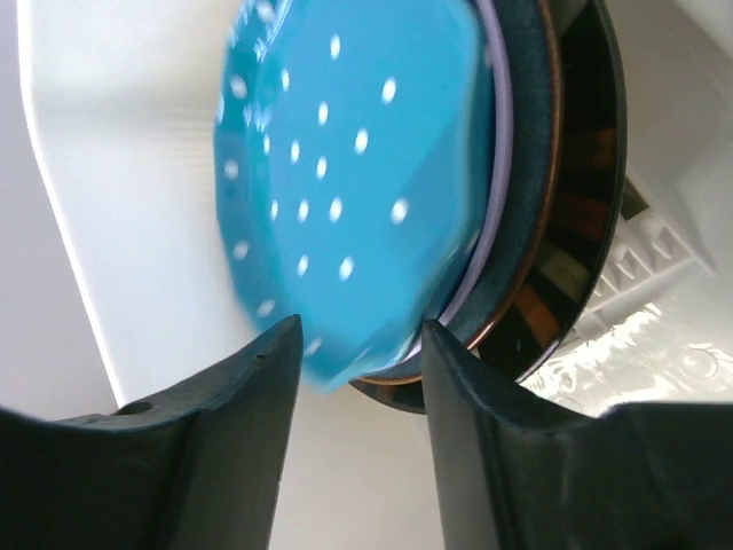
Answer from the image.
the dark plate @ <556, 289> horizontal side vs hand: Right.
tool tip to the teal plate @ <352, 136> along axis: 3 inches.
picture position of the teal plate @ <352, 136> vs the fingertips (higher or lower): Higher.
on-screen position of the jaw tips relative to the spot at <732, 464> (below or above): Above.
